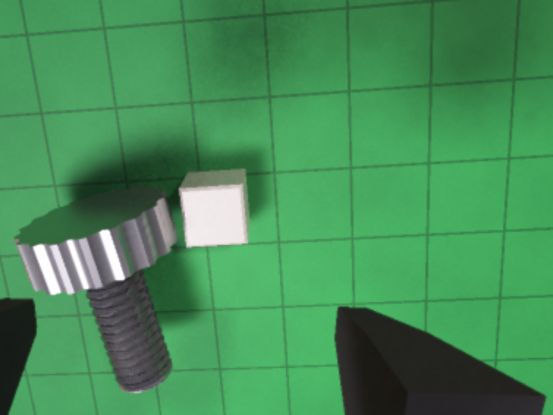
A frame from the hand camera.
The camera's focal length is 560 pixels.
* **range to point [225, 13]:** 17.5 centimetres
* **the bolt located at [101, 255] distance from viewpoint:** 15.4 centimetres
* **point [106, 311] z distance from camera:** 17.5 centimetres
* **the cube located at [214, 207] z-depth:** 17.6 centimetres
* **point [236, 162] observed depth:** 19.2 centimetres
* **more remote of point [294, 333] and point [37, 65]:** point [294, 333]
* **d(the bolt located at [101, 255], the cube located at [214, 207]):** 3.9 centimetres
